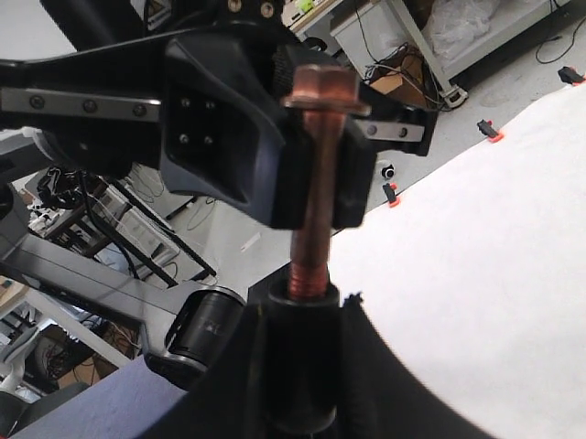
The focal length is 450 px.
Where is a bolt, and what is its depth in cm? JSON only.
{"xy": [316, 182], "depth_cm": 10.0}
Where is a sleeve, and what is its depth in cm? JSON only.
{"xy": [303, 365], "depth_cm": 10.1}
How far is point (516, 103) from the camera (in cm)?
206.7
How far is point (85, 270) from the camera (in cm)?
44.7
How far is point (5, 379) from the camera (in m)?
2.137
